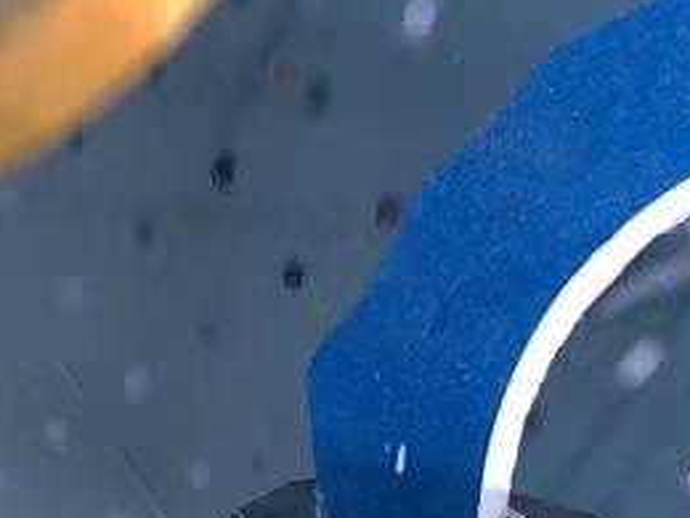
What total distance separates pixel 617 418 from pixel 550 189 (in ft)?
0.353

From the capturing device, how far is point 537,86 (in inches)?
3.93

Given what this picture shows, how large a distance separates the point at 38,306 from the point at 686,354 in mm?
135

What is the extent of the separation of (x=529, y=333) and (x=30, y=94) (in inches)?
2.40

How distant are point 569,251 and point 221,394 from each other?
0.137 meters

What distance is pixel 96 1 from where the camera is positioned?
0.359 feet

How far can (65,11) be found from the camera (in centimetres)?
11.0

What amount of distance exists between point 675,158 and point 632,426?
0.108 m

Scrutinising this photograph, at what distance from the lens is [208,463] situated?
8.93 inches

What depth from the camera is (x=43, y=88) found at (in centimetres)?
11.7

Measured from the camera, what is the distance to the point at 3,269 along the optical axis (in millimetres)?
230

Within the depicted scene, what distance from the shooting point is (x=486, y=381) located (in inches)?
3.73

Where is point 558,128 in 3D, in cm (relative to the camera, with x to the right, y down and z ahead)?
(2.0, -1.2, 9.8)

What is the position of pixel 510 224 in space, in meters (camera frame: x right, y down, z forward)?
(0.015, -0.003, 0.097)

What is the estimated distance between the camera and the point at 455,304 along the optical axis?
9.7cm

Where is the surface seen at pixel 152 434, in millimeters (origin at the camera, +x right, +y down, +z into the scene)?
(-42, 39, 229)

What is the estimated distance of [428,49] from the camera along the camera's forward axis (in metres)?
0.192
